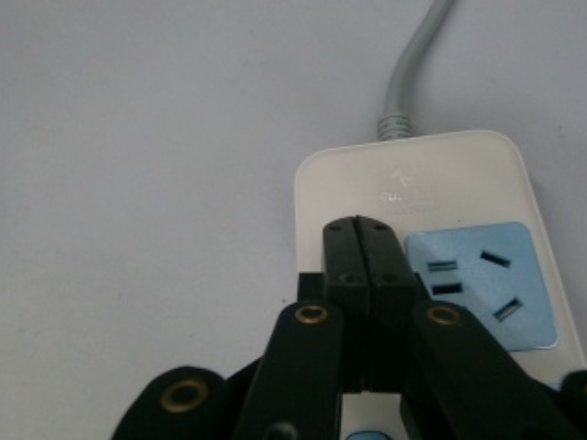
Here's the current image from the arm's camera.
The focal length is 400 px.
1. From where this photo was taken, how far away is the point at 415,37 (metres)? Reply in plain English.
From the lens, the point at 415,37 is about 0.176 metres away.
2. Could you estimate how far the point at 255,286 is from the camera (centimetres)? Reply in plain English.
The point at 255,286 appears at a camera distance of 14.7 centimetres.
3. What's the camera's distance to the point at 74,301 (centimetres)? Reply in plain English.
The point at 74,301 is at a depth of 16.1 centimetres.
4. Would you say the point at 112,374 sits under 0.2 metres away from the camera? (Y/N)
Y
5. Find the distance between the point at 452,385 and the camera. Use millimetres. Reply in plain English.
Looking through the camera, the point at 452,385 is about 53 millimetres away.
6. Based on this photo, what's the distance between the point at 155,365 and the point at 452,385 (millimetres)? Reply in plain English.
Taking depth into account, the point at 155,365 and the point at 452,385 are 118 millimetres apart.
